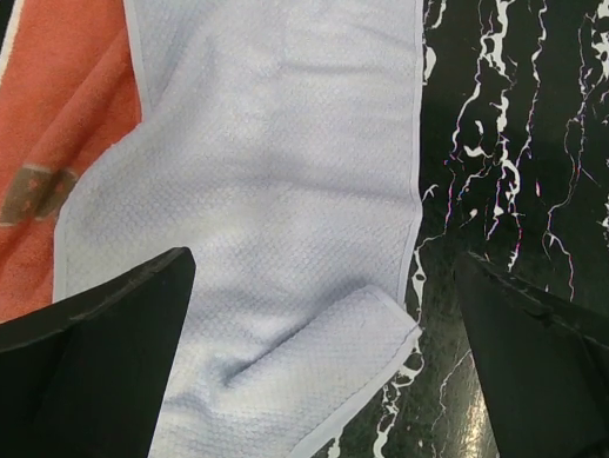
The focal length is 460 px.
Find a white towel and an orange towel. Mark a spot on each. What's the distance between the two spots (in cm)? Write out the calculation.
White towel: pixel (269, 159), depth ≈ 33.0 cm
Orange towel: pixel (65, 103), depth ≈ 30.4 cm
Difference across the image ≈ 13.9 cm
Depth difference = 33.0 - 30.4 = 2.6 cm
Total distance = √(difference across the image² + depth difference²) = √(13.9² + 2.6²) = 14.1 cm
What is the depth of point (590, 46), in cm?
38.4
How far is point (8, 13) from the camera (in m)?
0.303
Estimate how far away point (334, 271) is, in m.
0.332
